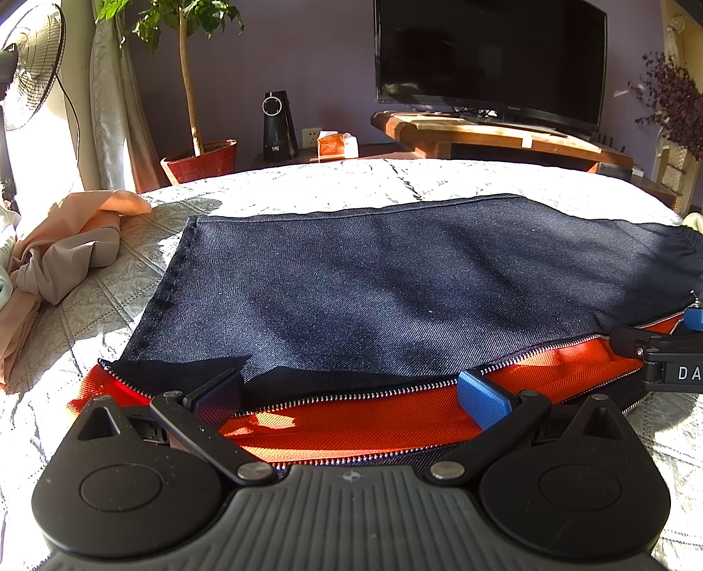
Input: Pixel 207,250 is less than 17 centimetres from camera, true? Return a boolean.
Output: false
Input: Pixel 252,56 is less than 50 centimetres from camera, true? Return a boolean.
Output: false
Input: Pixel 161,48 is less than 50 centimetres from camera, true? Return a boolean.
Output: false
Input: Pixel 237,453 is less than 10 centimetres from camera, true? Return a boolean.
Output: true
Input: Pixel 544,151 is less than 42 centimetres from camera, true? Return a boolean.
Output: false
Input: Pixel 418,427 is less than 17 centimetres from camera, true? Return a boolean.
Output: true
